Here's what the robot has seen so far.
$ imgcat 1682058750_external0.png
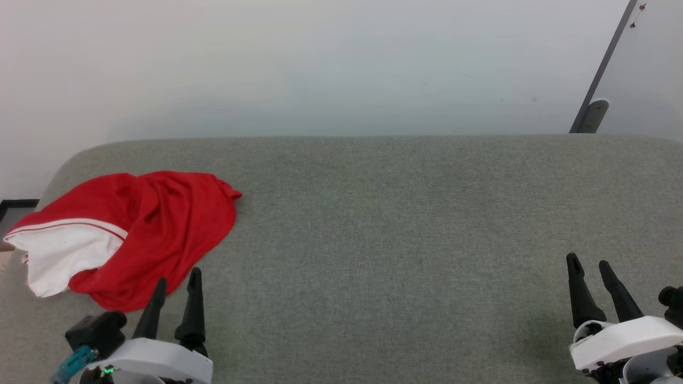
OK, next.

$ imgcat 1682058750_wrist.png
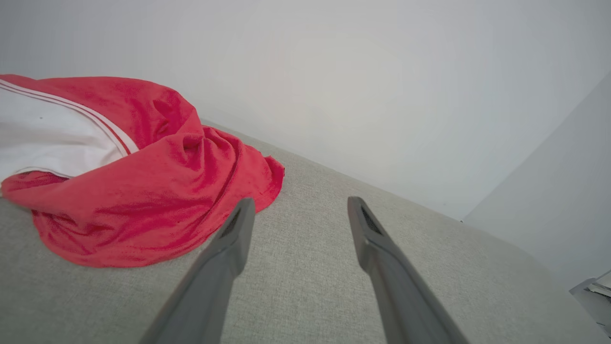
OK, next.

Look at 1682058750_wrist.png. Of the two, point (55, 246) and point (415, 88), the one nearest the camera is point (55, 246).
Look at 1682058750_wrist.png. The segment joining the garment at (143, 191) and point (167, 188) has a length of 1.7cm.
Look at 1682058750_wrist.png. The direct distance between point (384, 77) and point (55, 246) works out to 56.7cm.
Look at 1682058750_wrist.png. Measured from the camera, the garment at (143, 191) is 17.5cm away.
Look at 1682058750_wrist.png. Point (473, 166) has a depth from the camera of 67.6cm.
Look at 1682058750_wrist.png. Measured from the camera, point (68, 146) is 18.9cm away.
